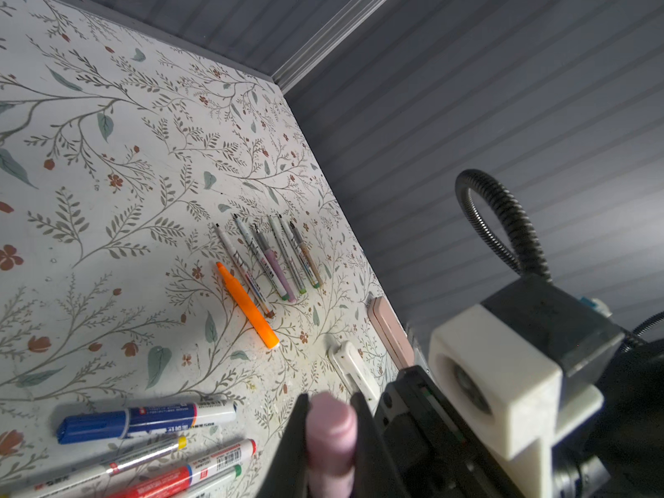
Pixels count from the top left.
(1) Can you tell how far the spot at pixel (325, 164) is from the camera (cm)? Return JSON.
Solution: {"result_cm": 78.3}
(2) ok so the spot at pixel (226, 343) and the spot at pixel (61, 252), which one is further away from the camera in this shot
Return JSON.
Solution: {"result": "spot at pixel (226, 343)"}
(3) What is the Euclidean distance between the spot at pixel (383, 332) and the spot at pixel (72, 478) (cm)? Return JSON.
Solution: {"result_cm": 53.6}
(4) the depth at the spot at pixel (383, 332) (cm)? Return JSON.
Solution: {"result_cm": 62.8}
(5) Checking: how far is the spot at pixel (236, 46) from the spot at pixel (25, 157) (cm)? Return JSON.
Solution: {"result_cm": 47.5}
(6) What depth does the camera see the spot at pixel (72, 478) at (cm)? Return JSON.
Solution: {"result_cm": 17.1}
